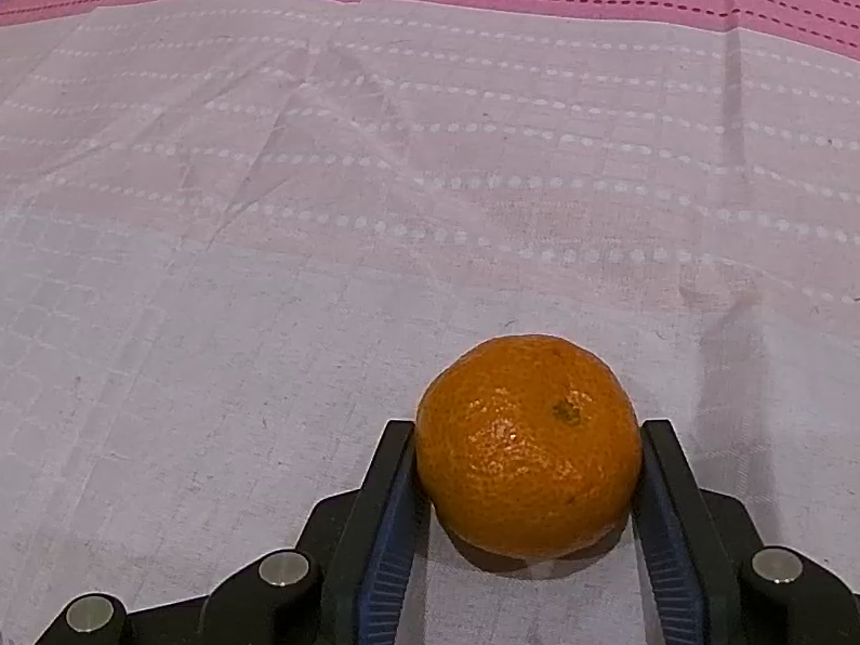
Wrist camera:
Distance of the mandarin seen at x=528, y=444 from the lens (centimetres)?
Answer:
about 10.2 cm
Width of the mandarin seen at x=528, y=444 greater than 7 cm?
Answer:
no
